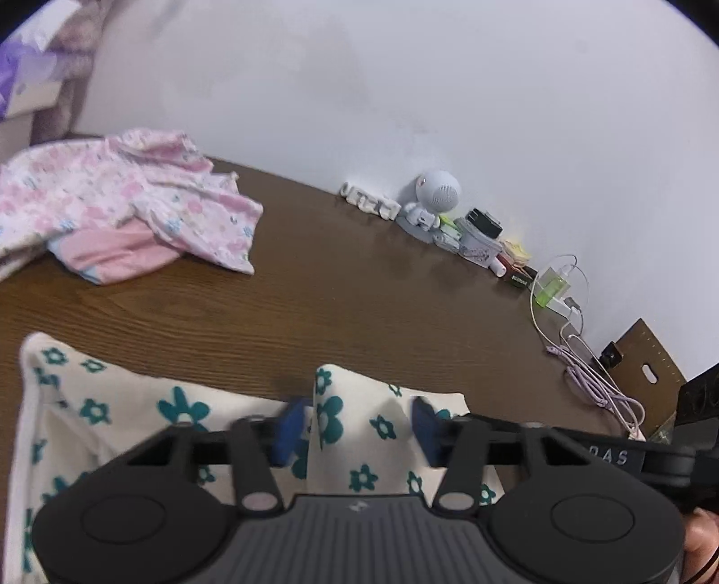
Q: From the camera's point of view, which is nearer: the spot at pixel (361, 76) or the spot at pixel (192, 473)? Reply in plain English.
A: The spot at pixel (192, 473) is the nearer one.
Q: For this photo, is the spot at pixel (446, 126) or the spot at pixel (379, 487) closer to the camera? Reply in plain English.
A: the spot at pixel (379, 487)
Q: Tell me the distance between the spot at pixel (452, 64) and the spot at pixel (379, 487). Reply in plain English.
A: I'd say 61.7 cm.
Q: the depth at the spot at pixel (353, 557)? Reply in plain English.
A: It's about 4.4 cm away.
